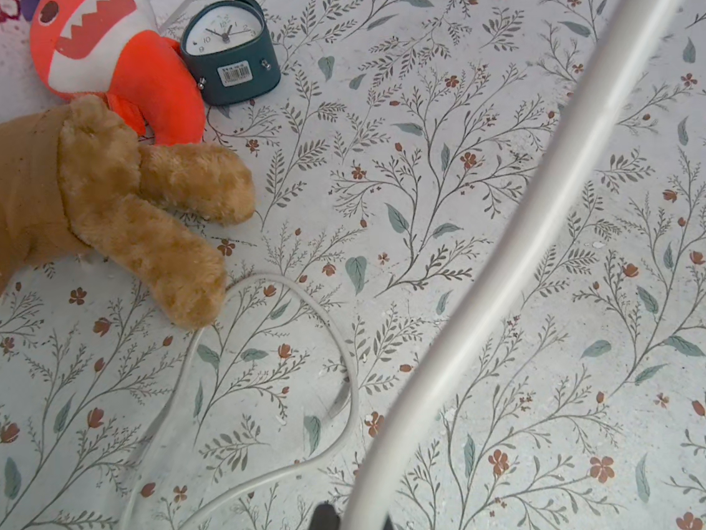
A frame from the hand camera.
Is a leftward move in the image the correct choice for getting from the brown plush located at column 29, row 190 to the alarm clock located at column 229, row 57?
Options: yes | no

no

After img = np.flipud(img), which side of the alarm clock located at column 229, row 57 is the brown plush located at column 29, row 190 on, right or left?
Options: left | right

left

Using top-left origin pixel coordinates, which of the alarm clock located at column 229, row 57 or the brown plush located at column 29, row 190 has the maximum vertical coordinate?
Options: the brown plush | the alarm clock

the brown plush

